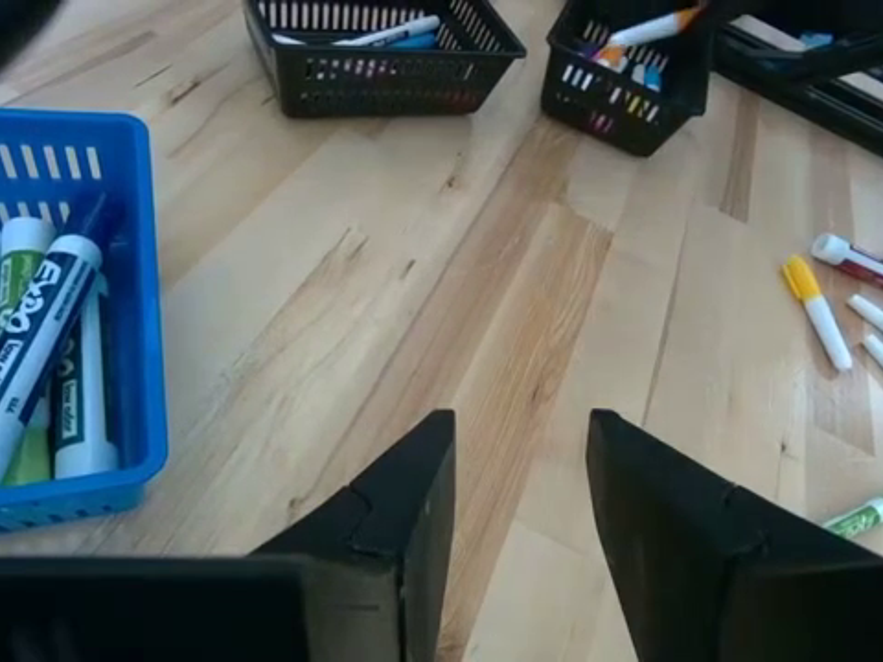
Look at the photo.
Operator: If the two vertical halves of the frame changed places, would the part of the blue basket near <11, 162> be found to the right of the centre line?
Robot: Yes
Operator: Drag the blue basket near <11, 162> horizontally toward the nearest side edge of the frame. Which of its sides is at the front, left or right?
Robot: Left
